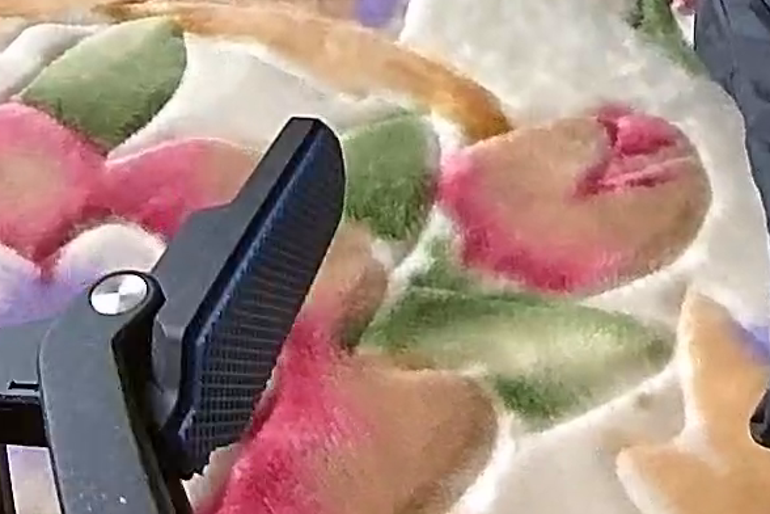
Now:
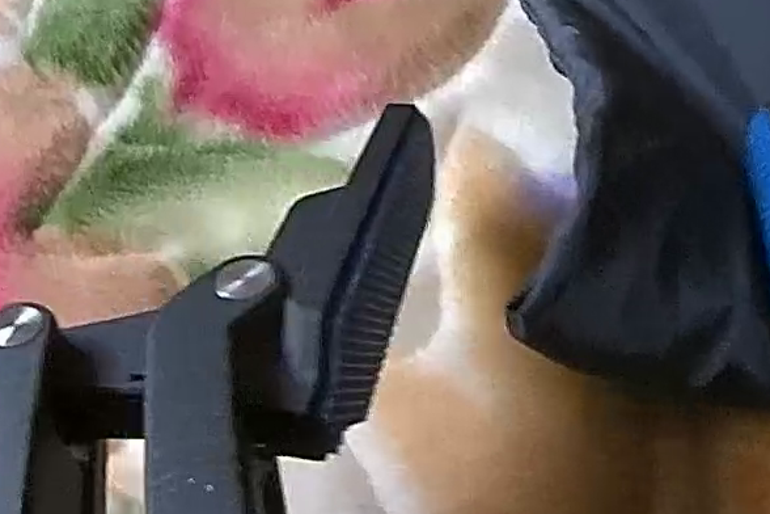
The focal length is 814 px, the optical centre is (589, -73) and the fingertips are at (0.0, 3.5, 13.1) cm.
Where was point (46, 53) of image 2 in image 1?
[343, 208]
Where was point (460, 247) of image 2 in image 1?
[699, 373]
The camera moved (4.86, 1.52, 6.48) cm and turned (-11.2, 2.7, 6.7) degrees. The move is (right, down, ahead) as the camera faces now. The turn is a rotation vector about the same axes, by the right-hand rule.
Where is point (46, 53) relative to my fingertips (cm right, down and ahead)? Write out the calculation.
Same point in image 1: (343, 208)
Lens distortion: too large to triangulate
Depth by eye ≈ 14.7 cm
Right of the camera ≈ -11.8 cm
Down from the camera ≈ 2.7 cm
From the fingertips = (right, down, depth) - fingertips = (-11.8, 2.7, 14.7) - (0.0, 3.5, 13.1) = (-11.8, -0.8, 1.6) cm
Between the fingers? no
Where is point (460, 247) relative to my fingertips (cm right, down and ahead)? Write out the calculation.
Same point in image 1: (699, 373)
Lens distortion: too large to triangulate
Depth by eye ≈ 12.4 cm
Right of the camera ≈ -2.1 cm
Down from the camera ≈ 5.2 cm
From the fingertips = (right, down, depth) - fingertips = (-2.1, 5.2, 12.4) - (0.0, 3.5, 13.1) = (-2.1, 1.7, -0.7) cm
Between the fingers? maybe
